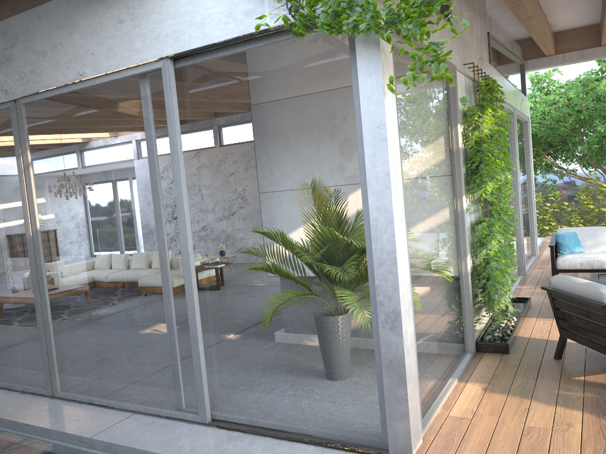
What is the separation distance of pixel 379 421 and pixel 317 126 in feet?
6.34

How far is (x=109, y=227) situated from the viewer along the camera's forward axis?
427 cm

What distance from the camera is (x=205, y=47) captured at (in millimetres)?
3605

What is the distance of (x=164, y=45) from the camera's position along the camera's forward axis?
377 centimetres

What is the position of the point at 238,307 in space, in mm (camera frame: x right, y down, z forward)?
(-471, 583, 3818)

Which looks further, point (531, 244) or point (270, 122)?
point (531, 244)

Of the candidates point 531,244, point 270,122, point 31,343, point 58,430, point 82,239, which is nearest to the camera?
point 270,122

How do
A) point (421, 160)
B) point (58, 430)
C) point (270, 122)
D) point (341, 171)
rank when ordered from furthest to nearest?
point (58, 430) > point (421, 160) > point (270, 122) > point (341, 171)

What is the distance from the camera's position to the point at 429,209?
3936 millimetres

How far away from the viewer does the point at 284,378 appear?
3.68 metres

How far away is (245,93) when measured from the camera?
3.59 meters

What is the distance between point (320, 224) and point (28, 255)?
9.87ft

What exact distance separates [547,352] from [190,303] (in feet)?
10.6

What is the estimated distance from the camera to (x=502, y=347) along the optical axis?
4.83 metres

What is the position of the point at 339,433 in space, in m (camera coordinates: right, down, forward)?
(0.24, 1.38, 3.51)

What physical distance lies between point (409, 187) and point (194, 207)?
1.58m

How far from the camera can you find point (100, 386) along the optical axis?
178 inches

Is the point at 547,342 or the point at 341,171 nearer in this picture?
the point at 341,171

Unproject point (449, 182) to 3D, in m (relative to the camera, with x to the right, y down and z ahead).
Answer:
(1.26, -0.38, 4.51)

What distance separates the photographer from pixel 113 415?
4.31m

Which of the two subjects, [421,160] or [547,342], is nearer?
[421,160]

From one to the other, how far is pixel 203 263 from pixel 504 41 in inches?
244

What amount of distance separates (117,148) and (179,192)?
28.0 inches
